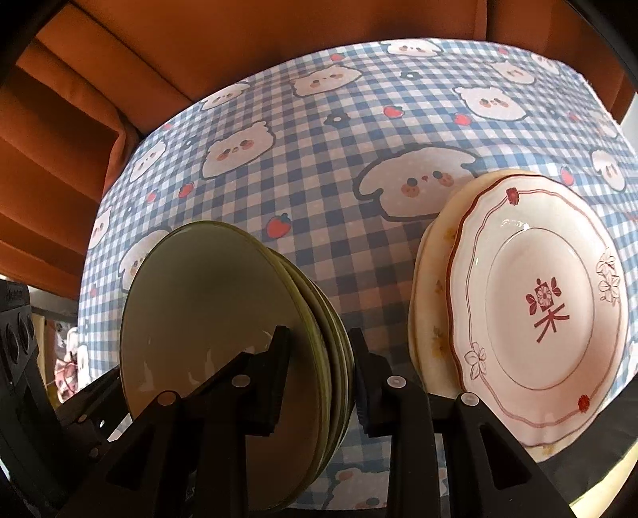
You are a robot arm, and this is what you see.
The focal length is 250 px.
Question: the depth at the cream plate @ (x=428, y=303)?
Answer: Roughly 4.8 inches.

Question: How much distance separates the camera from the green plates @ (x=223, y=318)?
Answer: Roughly 5.2 inches.

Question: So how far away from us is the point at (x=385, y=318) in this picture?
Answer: Roughly 6.6 inches.

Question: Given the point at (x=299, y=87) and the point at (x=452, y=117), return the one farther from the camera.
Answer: The point at (x=299, y=87).

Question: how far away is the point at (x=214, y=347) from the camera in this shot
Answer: Roughly 5.2 inches.

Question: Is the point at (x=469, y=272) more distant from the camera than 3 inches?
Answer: Yes.

